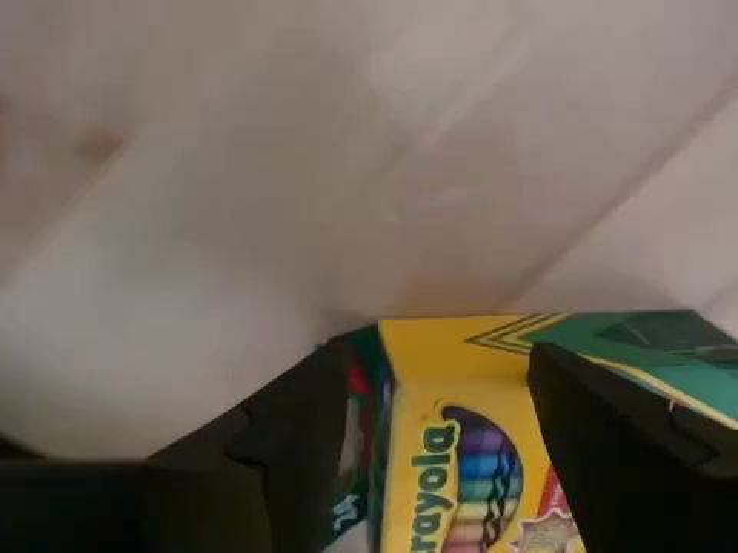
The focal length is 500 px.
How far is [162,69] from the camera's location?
0.317ft

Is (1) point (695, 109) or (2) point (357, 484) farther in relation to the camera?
(2) point (357, 484)

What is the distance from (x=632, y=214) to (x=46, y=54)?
13.2 cm

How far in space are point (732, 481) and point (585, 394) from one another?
3.0cm

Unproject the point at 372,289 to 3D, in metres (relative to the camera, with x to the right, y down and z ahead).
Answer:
(0.001, 0.003, 0.122)

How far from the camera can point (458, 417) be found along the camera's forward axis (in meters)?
0.106

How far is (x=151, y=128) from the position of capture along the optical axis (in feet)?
0.330

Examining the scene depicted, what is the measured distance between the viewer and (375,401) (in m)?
0.117

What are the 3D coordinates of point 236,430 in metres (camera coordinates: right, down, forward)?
(-0.018, 0.021, 0.068)

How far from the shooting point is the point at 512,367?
0.357 ft

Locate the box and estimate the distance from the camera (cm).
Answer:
(458,446), 10.9 cm

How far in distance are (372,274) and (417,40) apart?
0.052 m

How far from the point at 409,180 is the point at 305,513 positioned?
0.233ft

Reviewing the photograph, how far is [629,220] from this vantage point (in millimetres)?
125

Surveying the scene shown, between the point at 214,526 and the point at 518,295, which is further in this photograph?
the point at 518,295

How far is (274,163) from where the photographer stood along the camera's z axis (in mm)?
107

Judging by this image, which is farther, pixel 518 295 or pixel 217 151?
pixel 518 295

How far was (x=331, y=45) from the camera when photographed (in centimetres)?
9.9
